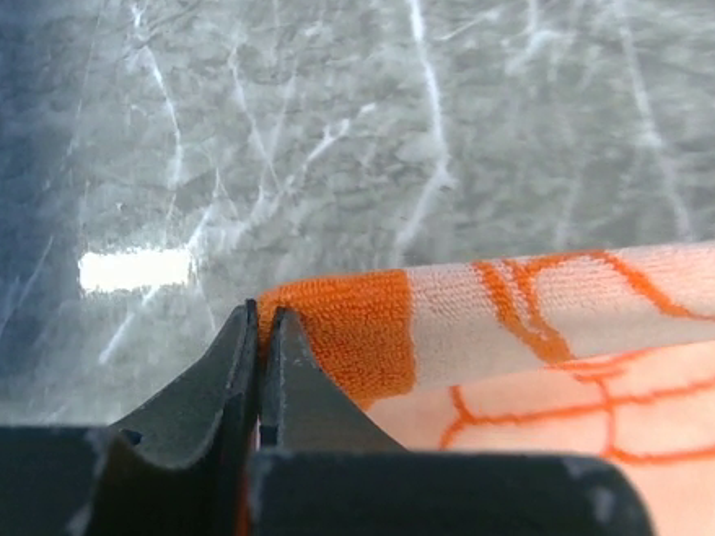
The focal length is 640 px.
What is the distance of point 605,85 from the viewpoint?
1.074 ft

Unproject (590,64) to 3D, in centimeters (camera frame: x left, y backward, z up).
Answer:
(-11.6, -32.6, 10.2)

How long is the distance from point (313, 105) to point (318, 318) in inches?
6.41

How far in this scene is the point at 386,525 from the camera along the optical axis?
32mm

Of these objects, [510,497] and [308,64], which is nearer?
[510,497]

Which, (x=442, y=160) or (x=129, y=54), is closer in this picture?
(x=129, y=54)

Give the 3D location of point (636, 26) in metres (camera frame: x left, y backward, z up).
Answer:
(-0.141, -0.333, 0.123)

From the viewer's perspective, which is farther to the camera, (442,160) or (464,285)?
(442,160)

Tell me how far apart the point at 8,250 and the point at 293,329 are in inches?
7.44

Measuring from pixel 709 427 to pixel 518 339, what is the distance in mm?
198

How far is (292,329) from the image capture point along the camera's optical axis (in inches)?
5.01

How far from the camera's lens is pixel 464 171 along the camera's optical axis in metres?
0.31

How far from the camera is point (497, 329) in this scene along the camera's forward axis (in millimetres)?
173

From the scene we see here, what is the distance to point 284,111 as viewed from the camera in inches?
11.35

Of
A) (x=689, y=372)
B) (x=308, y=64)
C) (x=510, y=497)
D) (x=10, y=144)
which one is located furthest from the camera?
(x=689, y=372)

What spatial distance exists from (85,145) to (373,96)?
0.436 feet

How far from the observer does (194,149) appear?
0.28 m

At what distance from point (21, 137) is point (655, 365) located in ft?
1.00

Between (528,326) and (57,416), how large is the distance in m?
0.20

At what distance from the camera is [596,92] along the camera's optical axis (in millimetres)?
326

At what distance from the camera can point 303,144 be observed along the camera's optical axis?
290mm

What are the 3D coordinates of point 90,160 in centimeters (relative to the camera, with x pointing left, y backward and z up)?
(11.7, -26.7, 4.7)

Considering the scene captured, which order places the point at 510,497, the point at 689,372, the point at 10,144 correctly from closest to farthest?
the point at 510,497, the point at 10,144, the point at 689,372
